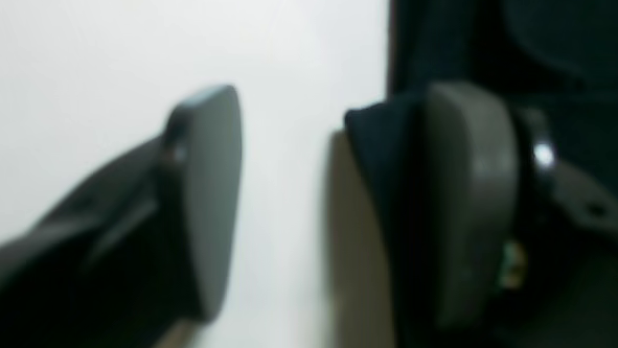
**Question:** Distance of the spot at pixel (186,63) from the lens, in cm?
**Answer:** approx. 12.7 cm

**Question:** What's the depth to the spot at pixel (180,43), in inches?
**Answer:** approx. 5.0 in

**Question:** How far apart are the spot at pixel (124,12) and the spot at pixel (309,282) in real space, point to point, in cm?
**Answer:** approx. 7.3 cm

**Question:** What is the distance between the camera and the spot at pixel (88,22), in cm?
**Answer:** approx. 12.2 cm

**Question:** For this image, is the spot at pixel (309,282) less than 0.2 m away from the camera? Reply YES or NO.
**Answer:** YES

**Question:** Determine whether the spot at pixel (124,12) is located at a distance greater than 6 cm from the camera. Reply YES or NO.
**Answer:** YES

